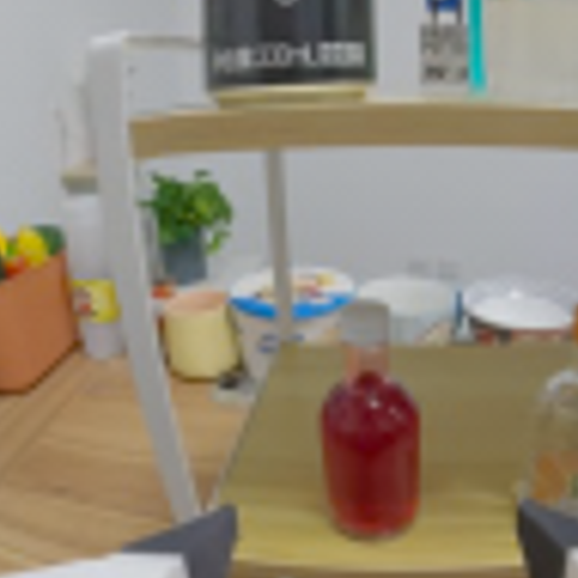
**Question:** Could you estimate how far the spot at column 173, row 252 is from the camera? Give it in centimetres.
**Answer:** 142.1

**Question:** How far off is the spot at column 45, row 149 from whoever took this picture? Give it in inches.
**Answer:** 48.1

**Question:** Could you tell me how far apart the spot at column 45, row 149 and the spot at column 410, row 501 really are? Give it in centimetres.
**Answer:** 129.8

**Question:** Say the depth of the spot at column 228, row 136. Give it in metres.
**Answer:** 0.136

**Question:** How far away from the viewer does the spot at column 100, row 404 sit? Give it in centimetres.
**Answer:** 60.3

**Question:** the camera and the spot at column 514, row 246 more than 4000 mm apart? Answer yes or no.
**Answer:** No.

